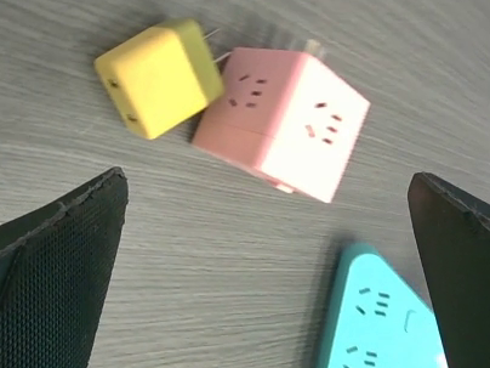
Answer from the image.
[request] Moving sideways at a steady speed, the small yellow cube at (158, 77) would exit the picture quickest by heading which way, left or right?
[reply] left
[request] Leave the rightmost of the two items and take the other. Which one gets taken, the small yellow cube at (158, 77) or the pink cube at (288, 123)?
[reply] the small yellow cube
